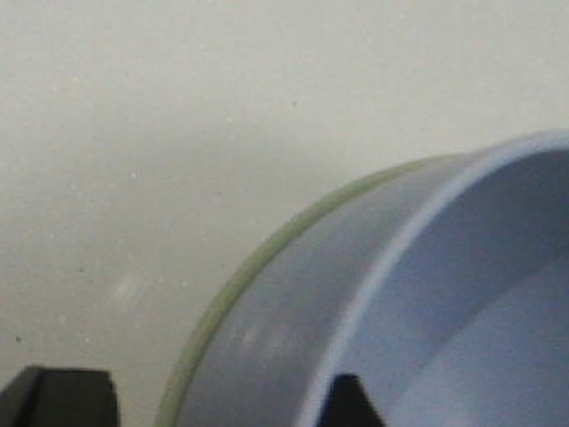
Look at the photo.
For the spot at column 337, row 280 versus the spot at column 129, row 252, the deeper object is the spot at column 129, row 252.
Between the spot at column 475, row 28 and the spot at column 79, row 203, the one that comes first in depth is the spot at column 79, row 203.
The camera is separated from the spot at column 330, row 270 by 147 mm.
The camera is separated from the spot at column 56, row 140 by 185 mm.
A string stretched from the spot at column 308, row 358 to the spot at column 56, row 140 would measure 96 mm.
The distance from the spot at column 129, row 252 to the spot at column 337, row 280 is 67 mm.
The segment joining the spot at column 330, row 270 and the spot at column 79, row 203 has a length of 70 mm.
